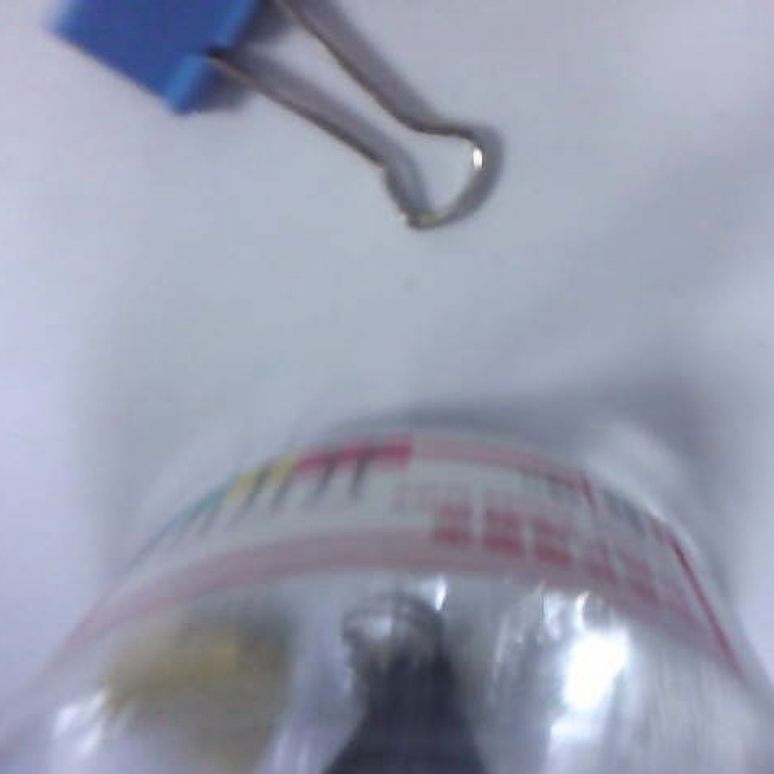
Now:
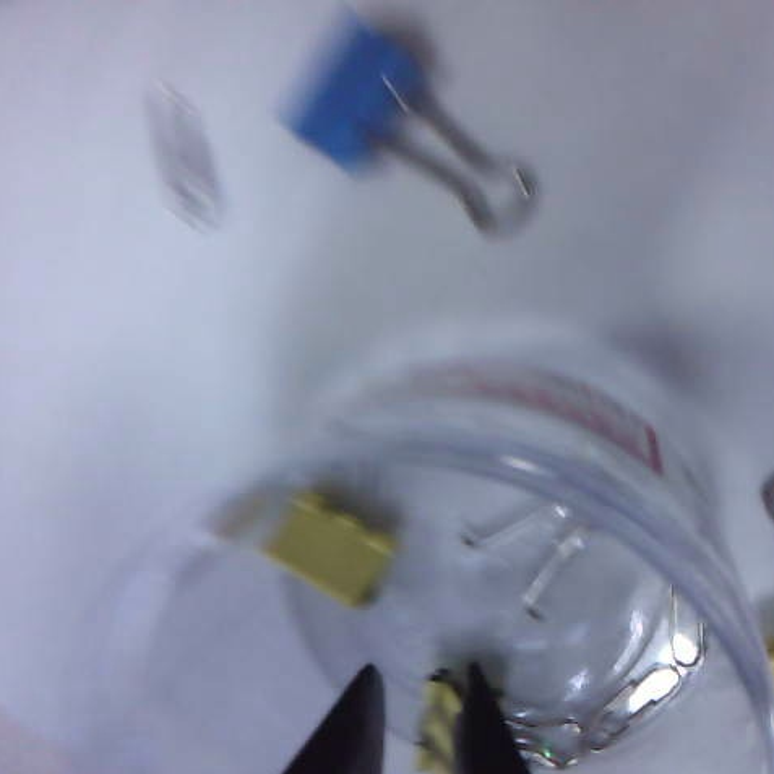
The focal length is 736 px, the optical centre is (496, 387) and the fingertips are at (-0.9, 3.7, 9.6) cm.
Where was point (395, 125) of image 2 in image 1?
[262, 47]
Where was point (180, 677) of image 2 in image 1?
out of view
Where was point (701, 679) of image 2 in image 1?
out of view
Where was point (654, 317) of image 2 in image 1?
[667, 360]
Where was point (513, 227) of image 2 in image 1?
[457, 221]
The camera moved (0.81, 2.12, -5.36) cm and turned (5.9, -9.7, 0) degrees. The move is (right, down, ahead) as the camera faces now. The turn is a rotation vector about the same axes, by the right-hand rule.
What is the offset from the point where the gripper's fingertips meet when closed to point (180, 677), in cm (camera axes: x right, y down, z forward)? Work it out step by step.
In image 1: out of view, so can't triangulate
Depth by eye ≈ 18.4 cm
Right of the camera = (x - centre x) * depth / focal length = (180 - 496) * 18.4 / 736 = -7.9 cm
Down from the camera = (y - centre y) * depth / focal length = (677 - 387) * 18.4 / 736 = 7.2 cm
Offset = (right, down, depth) - fingertips = (-7.9, 7.2, 18.4) - (-0.9, 3.7, 9.6) = (-7.0, 3.5, 8.8) cm
Between the fingers? no
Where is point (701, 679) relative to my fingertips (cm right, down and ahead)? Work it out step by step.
In image 1: out of view, so can't triangulate
Depth by eye ≈ 16.2 cm
Right of the camera = (x - centre x) * depth / focal length = (701 - 496) * 16.2 / 736 = 4.5 cm
Down from the camera = (y - centre y) * depth / focal length = (679 - 387) * 16.2 / 736 = 6.4 cm
Offset = (right, down, depth) - fingertips = (4.5, 6.4, 16.2) - (-0.9, 3.7, 9.6) = (5.4, 2.7, 6.6) cm
Between the fingers? no
